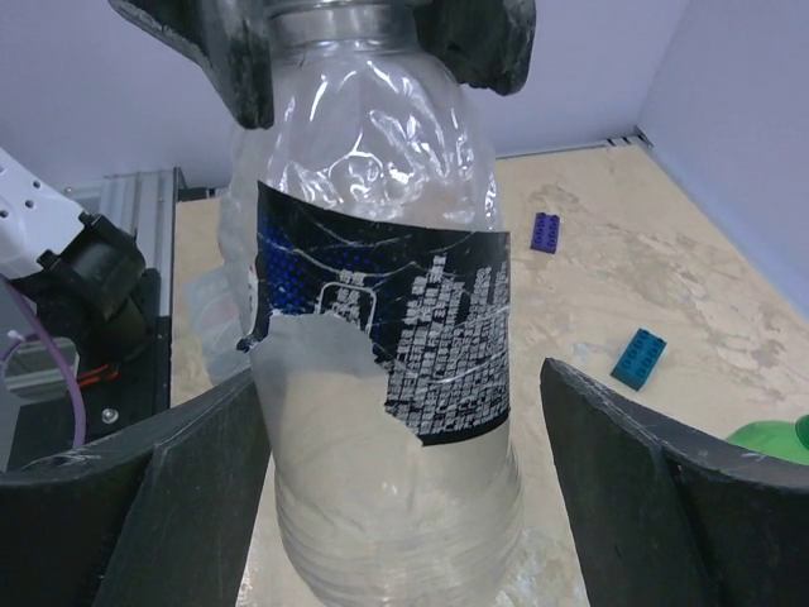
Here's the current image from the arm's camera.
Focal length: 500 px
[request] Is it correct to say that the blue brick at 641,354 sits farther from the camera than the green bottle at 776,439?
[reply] Yes.
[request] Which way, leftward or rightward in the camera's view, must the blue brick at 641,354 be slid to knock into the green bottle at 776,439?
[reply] Rightward.
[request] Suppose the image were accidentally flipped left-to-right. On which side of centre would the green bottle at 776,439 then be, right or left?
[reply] Left.
